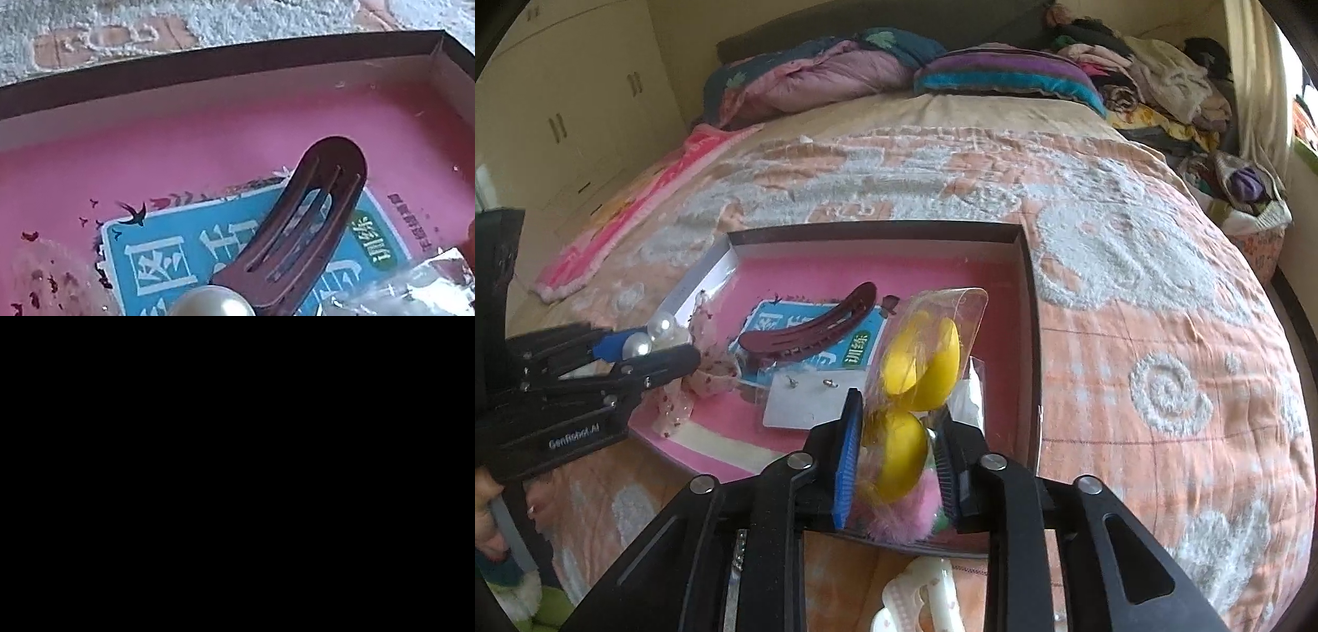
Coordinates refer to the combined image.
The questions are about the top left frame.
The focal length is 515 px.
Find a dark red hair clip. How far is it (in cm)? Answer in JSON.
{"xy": [295, 224], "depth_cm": 20.8}
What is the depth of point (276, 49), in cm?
25.9
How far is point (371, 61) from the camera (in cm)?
27.6
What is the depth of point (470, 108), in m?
0.268
